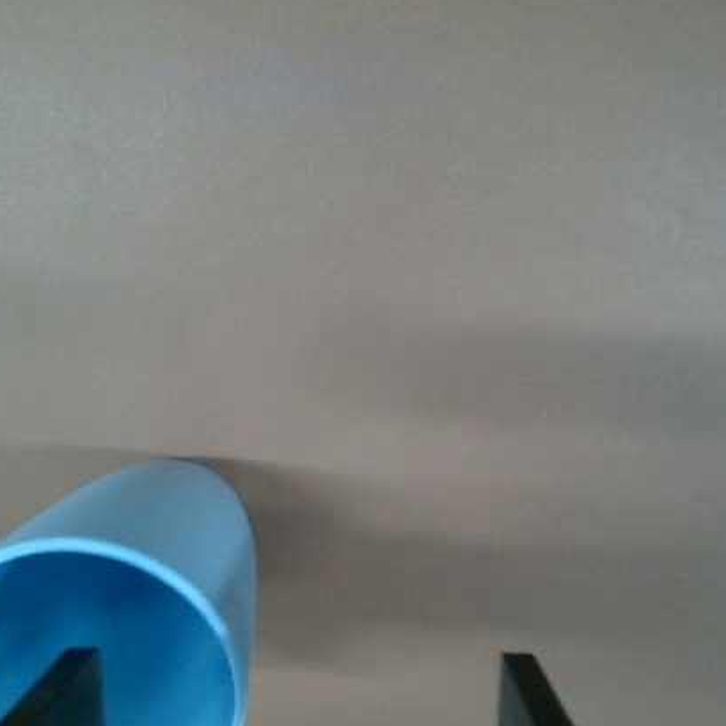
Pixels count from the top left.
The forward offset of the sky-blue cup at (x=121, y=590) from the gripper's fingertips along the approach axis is 86 mm.
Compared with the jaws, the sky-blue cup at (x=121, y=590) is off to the left.
